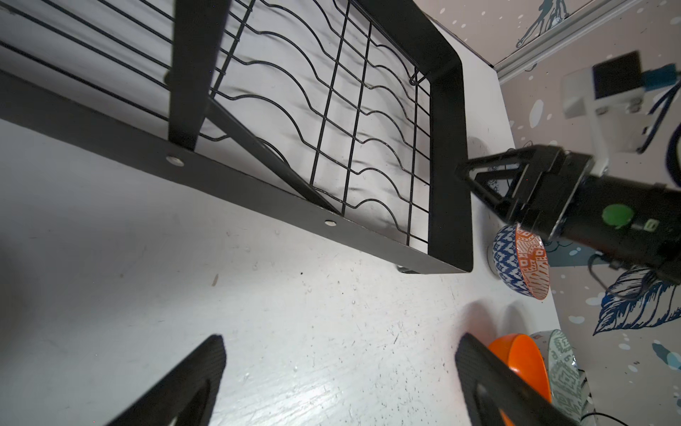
The estimated depth of the spot at pixel 136,296 from the camera is 15 cm.
The depth of the spot at pixel 379,195 exceeds that of the spot at pixel 142,385 by 13 cm.
From where the picture was taken, the spot at pixel 306,133 is about 23 cm away.
The distance from the spot at pixel 306,133 to the spot at pixel 136,296 is 17 cm.
